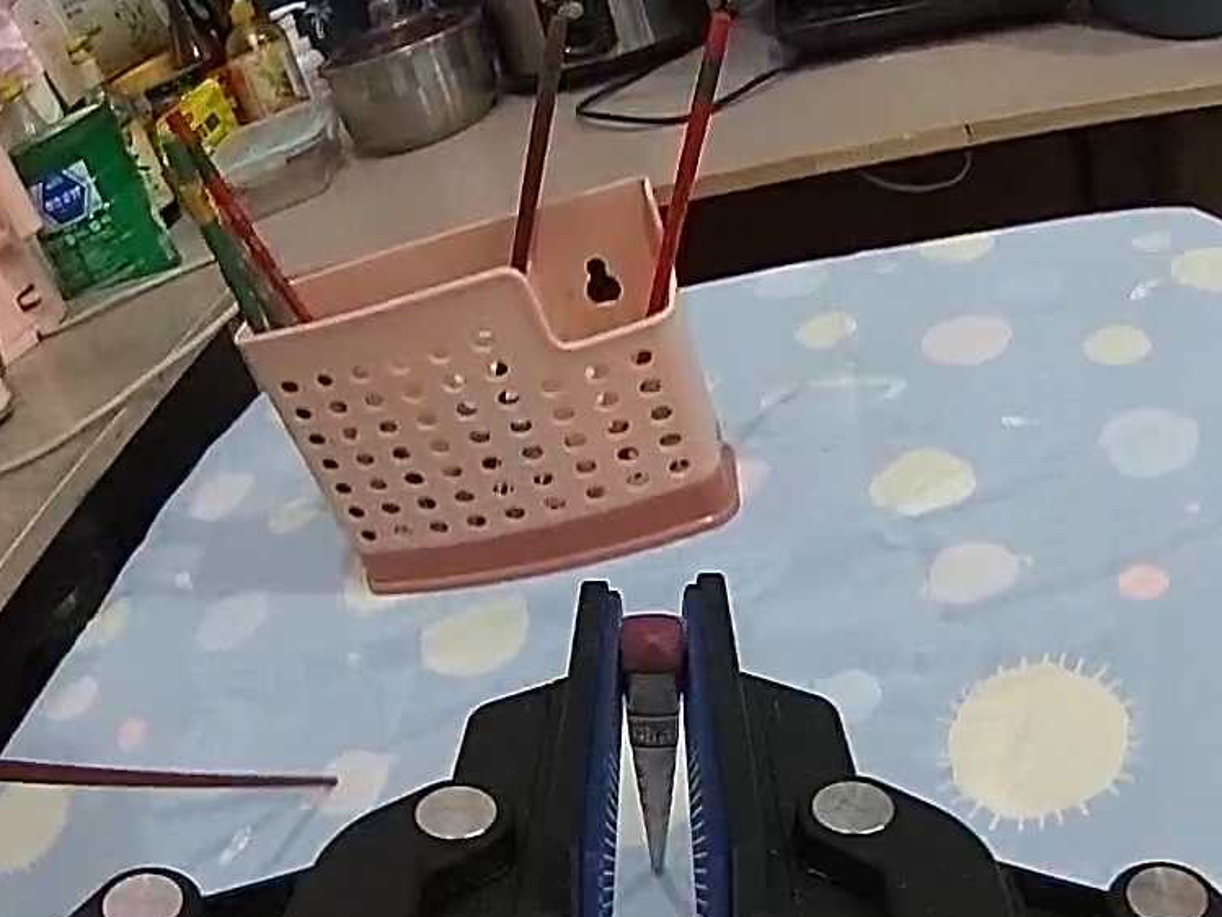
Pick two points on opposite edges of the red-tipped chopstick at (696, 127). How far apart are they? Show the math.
True size ≈ 13.2 cm
Edge pixels: (652, 316), (724, 8)
Apparent size = √((724 − 652)² + (316 − 8)²) = 316 px
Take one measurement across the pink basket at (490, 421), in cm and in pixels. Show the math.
True size ≈ 15.9 cm
Edge pixels: (435, 236), (536, 574)
Apparent size = √((536 − 435)² + (574 − 236)²) = 353 px
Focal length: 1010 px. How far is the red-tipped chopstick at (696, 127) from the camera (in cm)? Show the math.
Depth = focal length × true size / apparent size = 1010 × 13.2 / 316 = 42.2 cm
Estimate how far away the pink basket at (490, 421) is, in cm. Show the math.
Depth = focal length × true size / apparent size = 1010 × 15.9 / 353 = 45.5 cm
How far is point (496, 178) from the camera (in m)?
0.860
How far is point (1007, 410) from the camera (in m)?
0.452
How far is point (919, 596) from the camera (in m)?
0.372
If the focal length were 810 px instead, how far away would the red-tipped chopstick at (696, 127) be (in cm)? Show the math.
Depth = focal length × true size / apparent size = 810 × 13.2 / 316 = 33.8 cm
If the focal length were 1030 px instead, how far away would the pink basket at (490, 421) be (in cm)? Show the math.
Depth = focal length × true size / apparent size = 1030 × 15.9 / 353 = 46.4 cm
